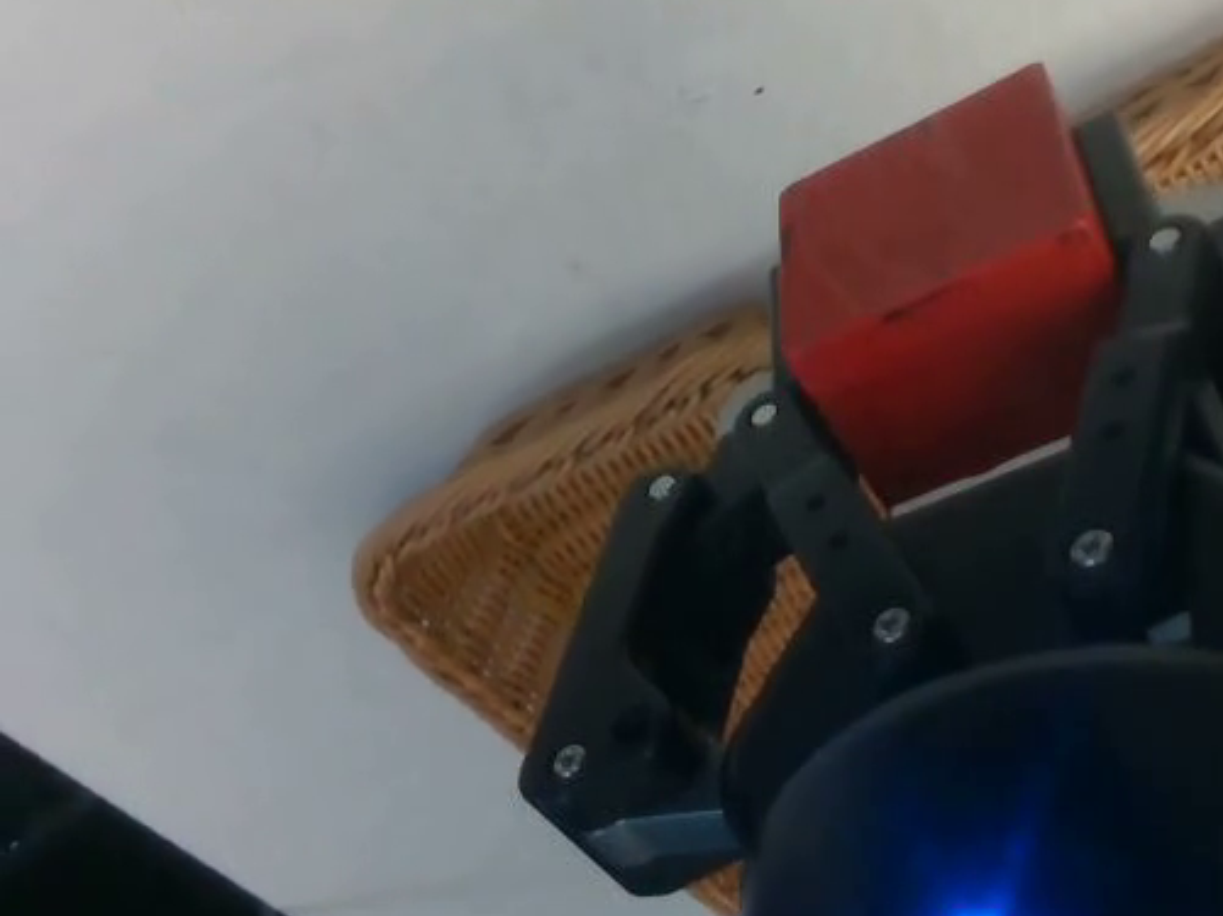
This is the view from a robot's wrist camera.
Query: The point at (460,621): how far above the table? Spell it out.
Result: five centimetres
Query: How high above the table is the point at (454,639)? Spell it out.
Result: five centimetres
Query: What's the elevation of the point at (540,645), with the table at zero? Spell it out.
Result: three centimetres
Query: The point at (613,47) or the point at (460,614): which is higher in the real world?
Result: the point at (460,614)
